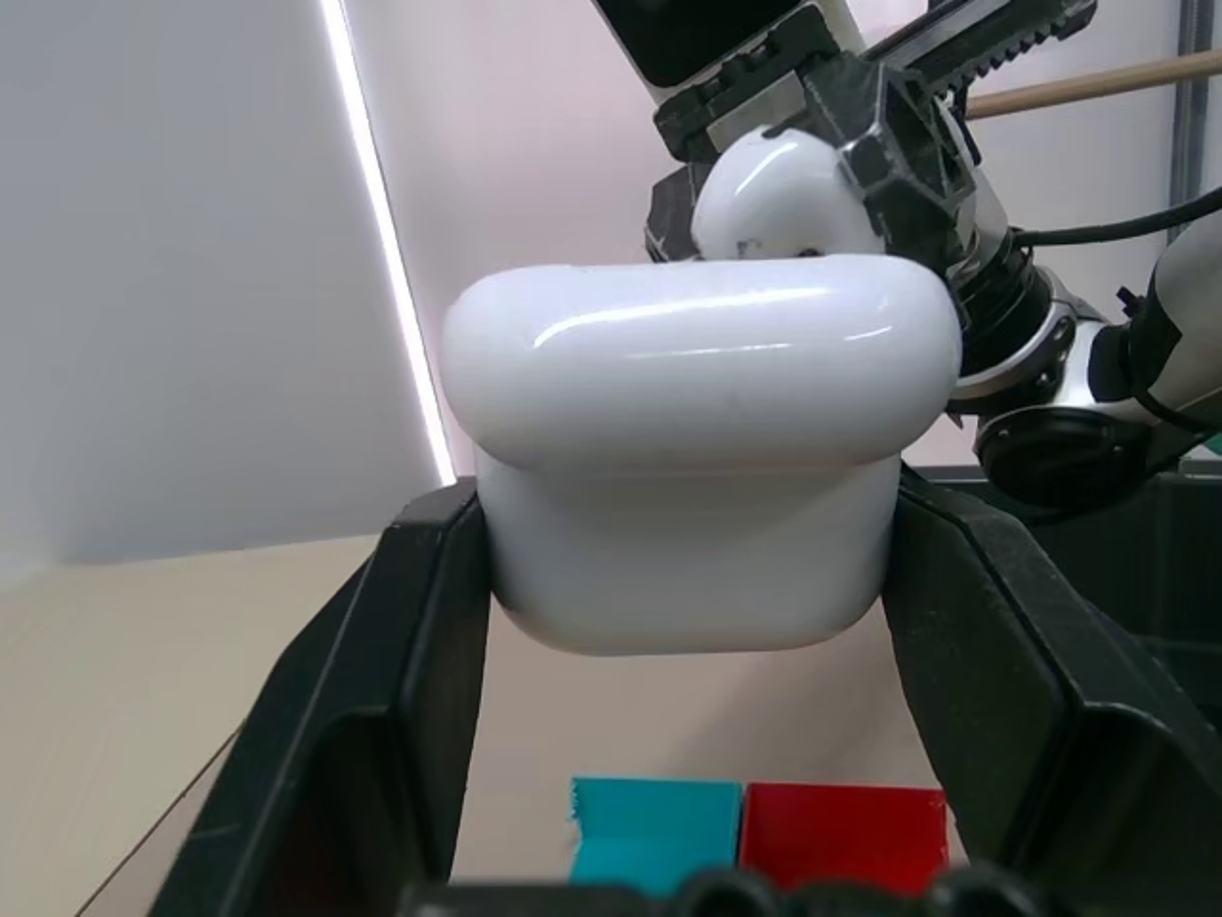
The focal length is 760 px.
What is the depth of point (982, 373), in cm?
29.5
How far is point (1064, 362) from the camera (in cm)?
28.9
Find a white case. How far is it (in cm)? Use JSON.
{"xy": [703, 449], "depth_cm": 7.4}
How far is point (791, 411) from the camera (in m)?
0.072
